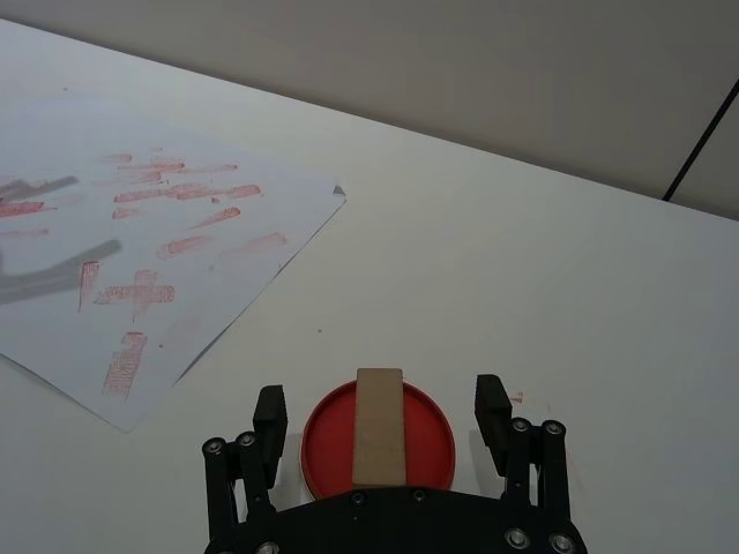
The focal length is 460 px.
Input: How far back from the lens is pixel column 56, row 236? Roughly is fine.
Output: 28 cm
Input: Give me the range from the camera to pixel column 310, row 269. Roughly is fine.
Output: 27 cm
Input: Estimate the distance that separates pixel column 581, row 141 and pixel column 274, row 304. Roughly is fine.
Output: 25 cm
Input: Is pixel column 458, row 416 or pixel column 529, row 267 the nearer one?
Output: pixel column 458, row 416
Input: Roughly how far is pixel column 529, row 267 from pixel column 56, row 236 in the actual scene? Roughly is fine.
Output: 29 cm
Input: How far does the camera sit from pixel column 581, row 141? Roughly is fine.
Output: 33 cm
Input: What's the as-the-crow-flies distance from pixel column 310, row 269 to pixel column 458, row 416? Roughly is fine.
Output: 12 cm
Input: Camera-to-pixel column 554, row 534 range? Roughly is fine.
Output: 10 cm
